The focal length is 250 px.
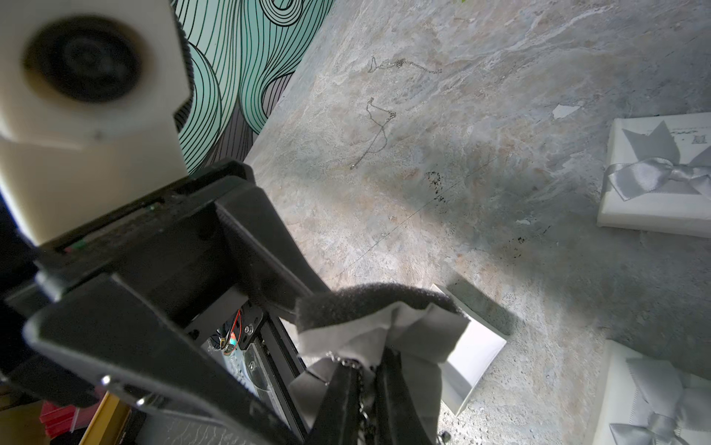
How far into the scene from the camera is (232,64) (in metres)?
0.565

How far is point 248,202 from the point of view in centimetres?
11.0

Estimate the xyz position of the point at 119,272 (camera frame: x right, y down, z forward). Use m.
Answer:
(-0.080, 0.016, 0.082)

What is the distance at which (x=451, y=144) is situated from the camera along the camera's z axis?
1.004ft

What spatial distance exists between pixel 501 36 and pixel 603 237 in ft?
0.830

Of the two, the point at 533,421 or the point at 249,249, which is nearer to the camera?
the point at 249,249

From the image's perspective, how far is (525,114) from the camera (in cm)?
26.8

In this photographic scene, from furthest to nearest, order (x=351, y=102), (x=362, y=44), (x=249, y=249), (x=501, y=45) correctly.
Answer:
(x=362, y=44)
(x=351, y=102)
(x=501, y=45)
(x=249, y=249)

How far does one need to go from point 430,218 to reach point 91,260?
10.67 inches

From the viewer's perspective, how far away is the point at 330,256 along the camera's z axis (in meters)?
0.358

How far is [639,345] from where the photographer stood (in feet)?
0.584

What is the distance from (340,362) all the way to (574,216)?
241 millimetres

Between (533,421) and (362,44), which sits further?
(362,44)

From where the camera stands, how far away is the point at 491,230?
0.253m

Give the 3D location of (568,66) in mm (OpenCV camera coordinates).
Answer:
(214, -148, 259)

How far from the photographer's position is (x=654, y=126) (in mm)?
177

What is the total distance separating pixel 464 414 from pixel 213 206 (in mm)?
253
